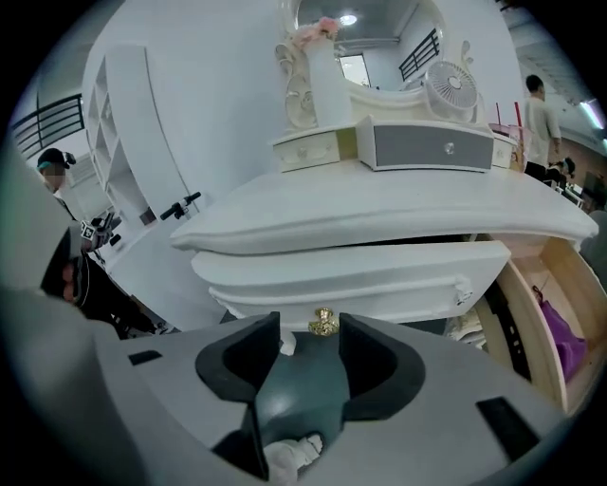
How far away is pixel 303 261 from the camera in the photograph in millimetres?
131

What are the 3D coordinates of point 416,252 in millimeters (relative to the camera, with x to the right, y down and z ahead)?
(96, 7, 105)

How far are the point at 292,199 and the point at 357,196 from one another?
77 mm

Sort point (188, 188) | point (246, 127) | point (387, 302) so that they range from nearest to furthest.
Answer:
point (387, 302)
point (246, 127)
point (188, 188)

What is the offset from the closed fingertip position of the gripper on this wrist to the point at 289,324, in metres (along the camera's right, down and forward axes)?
(-0.012, 0.047, 0.056)

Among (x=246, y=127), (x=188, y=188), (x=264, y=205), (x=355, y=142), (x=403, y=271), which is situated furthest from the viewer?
(x=188, y=188)

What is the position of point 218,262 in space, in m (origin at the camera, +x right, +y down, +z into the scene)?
(-0.109, 0.024, 0.162)

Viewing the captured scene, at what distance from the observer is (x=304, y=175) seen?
0.29 meters

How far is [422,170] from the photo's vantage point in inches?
6.77

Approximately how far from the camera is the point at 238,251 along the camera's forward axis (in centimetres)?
15.0

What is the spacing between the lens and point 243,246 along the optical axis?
0.14 m

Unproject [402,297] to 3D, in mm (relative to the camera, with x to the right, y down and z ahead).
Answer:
(94, 53, 119)

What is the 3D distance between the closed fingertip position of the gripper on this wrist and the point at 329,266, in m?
0.05

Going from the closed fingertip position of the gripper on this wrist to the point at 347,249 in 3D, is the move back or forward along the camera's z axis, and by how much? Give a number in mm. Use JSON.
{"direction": "forward", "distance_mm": 21}

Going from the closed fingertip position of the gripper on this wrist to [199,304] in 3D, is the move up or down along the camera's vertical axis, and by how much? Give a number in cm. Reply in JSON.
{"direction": "down", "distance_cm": 33.3}

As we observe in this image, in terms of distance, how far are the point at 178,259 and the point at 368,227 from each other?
0.92m

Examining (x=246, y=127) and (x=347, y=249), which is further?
(x=246, y=127)

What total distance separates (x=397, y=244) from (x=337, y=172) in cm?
18.6

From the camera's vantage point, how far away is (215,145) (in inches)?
19.36

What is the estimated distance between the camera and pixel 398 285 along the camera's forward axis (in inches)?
4.35

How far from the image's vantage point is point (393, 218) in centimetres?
10.5

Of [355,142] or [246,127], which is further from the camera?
[246,127]

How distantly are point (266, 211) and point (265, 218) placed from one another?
2.3 centimetres

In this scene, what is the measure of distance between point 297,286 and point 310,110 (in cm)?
48.5

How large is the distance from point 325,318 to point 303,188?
17.6cm

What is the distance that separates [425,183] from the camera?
0.14 metres

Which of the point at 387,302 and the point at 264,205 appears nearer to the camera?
the point at 387,302
